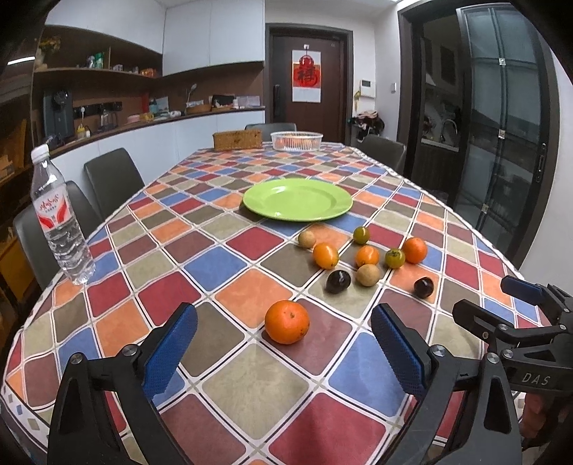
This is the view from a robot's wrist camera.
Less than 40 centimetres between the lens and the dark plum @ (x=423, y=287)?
yes
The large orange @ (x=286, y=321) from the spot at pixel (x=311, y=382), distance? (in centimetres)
5.8 centimetres or so.
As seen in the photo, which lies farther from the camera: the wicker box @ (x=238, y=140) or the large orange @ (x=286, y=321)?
I'd go with the wicker box.
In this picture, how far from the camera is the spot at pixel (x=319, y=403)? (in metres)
Somewhere near 0.140 metres.
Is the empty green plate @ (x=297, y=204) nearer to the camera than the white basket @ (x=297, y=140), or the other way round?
The empty green plate, by the look of it.
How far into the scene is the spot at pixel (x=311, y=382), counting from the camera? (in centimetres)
That's 15.7 centimetres.
